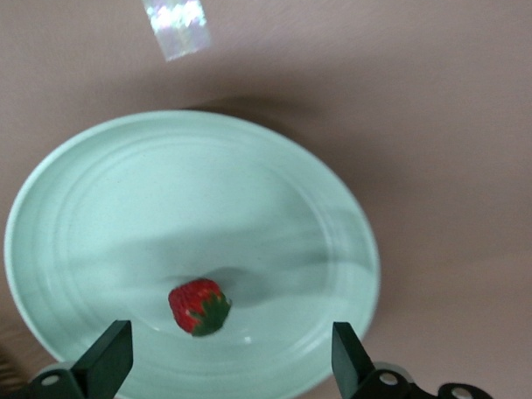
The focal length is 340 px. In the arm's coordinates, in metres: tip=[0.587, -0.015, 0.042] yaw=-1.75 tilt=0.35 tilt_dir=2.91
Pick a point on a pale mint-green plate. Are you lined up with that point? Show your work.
Pale mint-green plate: pixel (151, 201)
Where the gripper would land: (238, 277)
Gap right in the picture ≈ -0.044 m
Gap up in the picture ≈ 0.049 m
Picture right, in the arm's axes = (cos(yaw), sin(yaw)) = (cos(-1.75), sin(-1.75)) = (-0.178, -0.984)
Picture up, in the arm's axes = (-sin(yaw), cos(yaw)) = (0.984, -0.178)
Move = gap right · picture right + gap up · picture up = -0.044 · (-0.178, -0.984) + 0.049 · (0.984, -0.178) = (0.056, 0.035) m
Goal = tip + move = (0.587, -0.015) + (0.056, 0.035) = (0.643, 0.020) m
Length of the move = √(0.056² + 0.035²) = 0.066 m
Lined up (within 0.02 m)? 0.066 ≥ 0.02, so no
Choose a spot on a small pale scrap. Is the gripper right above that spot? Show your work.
Small pale scrap: pixel (173, 8)
Where the gripper would land: (238, 277)
Gap right in the picture ≈ -0.024 m
Gap up in the picture ≈ 0.140 m
Picture right, in the arm's axes = (cos(yaw), sin(yaw)) = (cos(-1.75), sin(-1.75)) = (-0.178, -0.984)
Picture up, in the arm's axes = (-sin(yaw), cos(yaw)) = (0.984, -0.178)
Move = gap right · picture right + gap up · picture up = -0.024 · (-0.178, -0.984) + 0.140 · (0.984, -0.178) = (0.142, -0.001) m
Goal = tip + move = (0.587, -0.015) + (0.142, -0.001) = (0.729, -0.016) m
Length of the move = √(0.142² + (-0.001)²) = 0.142 m
Lined up (within 0.02 m)? 0.142 ≥ 0.02, so no
